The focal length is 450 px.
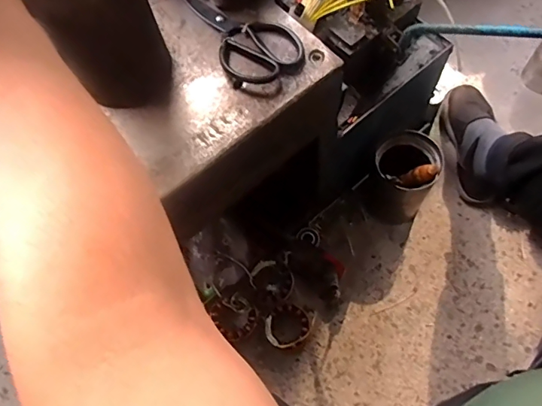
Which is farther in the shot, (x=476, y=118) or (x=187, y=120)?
(x=476, y=118)

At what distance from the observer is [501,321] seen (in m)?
0.825

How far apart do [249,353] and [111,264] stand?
0.716 meters

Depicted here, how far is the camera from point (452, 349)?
81.1 centimetres

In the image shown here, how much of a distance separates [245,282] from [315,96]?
395mm

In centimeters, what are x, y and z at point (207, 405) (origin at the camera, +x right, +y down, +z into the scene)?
(-2.3, 7.5, 16.5)

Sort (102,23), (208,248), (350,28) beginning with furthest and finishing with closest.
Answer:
(208,248), (350,28), (102,23)

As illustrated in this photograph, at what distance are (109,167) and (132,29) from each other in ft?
1.042

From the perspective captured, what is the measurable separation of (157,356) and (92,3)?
0.351 m

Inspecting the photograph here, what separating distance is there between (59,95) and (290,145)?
1.360 ft

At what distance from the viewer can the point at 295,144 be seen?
2.038 ft

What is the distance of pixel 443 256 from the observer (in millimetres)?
884

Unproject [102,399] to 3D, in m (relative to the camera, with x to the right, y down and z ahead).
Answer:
(-0.059, 0.068, 0.156)

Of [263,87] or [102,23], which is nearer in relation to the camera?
[102,23]

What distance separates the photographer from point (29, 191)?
180 millimetres

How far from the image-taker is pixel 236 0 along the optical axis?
584 mm

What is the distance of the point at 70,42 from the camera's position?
0.445 metres

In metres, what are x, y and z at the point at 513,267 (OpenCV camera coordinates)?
(0.475, 0.126, 0.861)

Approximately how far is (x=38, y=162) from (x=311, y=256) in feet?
2.298

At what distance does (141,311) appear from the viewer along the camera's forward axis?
0.575ft

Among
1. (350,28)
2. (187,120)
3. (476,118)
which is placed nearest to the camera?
(187,120)

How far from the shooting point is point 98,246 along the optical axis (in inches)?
6.96

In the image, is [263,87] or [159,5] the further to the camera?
[159,5]
